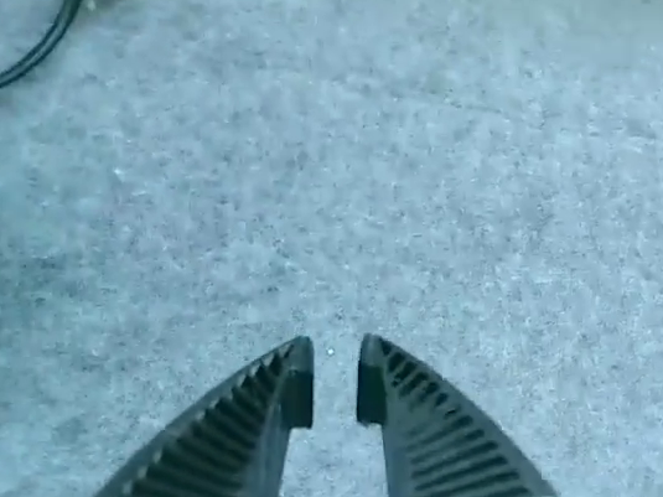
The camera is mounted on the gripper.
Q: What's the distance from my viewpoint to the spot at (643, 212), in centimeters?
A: About 28.2 centimeters.
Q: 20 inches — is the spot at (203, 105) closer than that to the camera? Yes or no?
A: Yes.
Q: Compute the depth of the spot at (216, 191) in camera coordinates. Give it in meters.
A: About 0.214 meters.
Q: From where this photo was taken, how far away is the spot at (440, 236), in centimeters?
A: About 24.2 centimeters.
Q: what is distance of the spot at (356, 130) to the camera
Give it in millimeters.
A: About 238 millimeters.
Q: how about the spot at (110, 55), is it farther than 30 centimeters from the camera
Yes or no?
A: No.
